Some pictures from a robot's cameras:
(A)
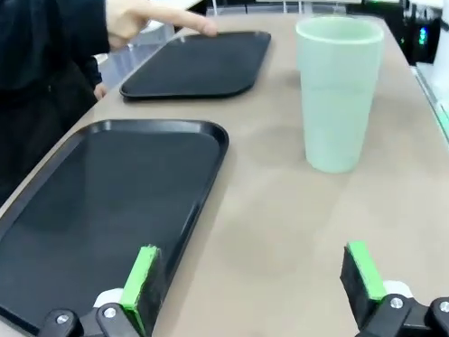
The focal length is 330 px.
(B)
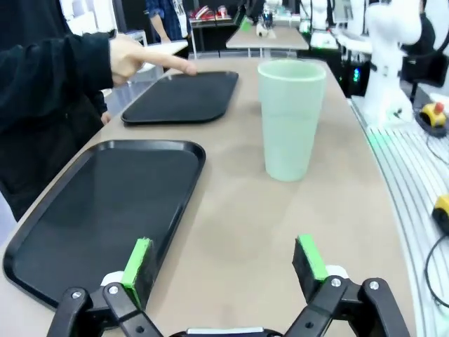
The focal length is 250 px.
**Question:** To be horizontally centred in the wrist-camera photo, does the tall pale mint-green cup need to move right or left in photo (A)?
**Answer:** left

